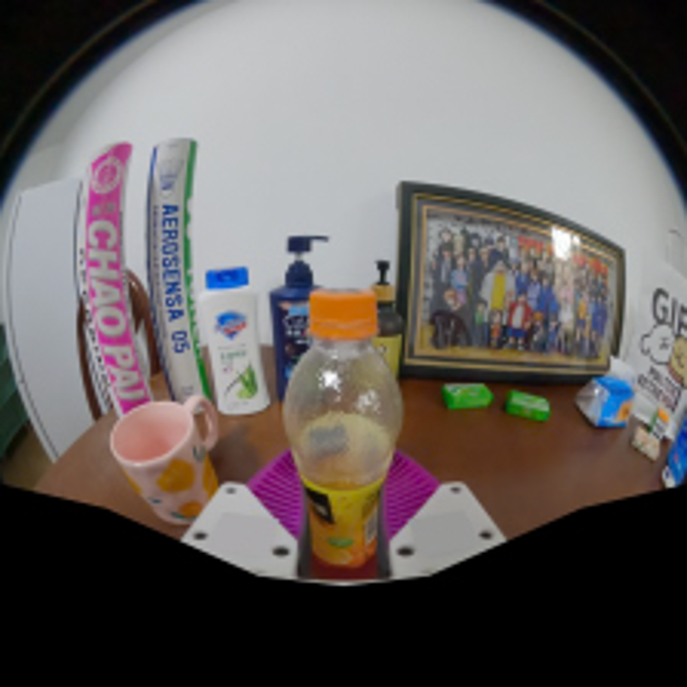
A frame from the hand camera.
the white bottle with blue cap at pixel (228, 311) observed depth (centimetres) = 30.9
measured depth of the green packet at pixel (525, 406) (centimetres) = 35.2
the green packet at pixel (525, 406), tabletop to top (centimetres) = 2.4
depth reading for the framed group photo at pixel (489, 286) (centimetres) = 43.2
